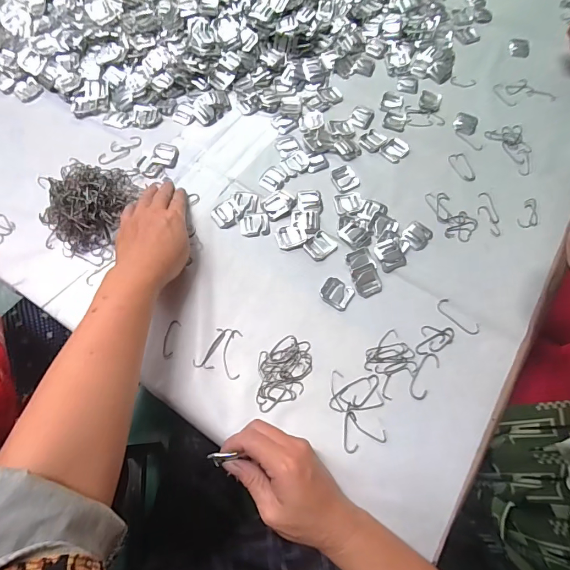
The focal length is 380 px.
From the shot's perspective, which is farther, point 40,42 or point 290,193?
point 40,42

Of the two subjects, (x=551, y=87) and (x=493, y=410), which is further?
(x=551, y=87)

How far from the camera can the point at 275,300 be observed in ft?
1.41

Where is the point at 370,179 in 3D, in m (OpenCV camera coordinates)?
(0.113, -0.139, 0.501)

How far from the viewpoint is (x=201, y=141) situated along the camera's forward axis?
522 mm

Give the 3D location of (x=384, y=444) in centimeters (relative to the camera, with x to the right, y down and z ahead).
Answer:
(9.7, 15.5, 37.0)

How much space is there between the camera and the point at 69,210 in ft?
1.42

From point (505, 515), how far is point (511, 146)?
46.7 cm

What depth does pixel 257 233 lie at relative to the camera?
0.46 meters

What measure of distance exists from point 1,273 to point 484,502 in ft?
2.08

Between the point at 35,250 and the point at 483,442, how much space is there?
0.53 m

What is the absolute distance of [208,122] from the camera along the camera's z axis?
0.54 metres

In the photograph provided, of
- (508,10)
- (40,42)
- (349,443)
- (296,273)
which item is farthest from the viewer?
(508,10)

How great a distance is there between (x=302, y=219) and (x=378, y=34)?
380 mm

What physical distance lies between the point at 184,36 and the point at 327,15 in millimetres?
236

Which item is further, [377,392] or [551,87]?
[551,87]

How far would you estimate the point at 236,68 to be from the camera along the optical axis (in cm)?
55.9

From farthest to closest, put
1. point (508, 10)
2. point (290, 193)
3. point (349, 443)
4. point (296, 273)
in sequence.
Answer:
point (508, 10), point (290, 193), point (296, 273), point (349, 443)

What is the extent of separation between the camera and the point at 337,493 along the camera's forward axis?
32.2 centimetres

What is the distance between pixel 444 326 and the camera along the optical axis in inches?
16.57

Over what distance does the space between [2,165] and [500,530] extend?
0.75 m

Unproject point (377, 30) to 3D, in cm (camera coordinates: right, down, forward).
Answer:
(15.0, -41.2, 61.6)

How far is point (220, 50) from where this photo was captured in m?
0.56
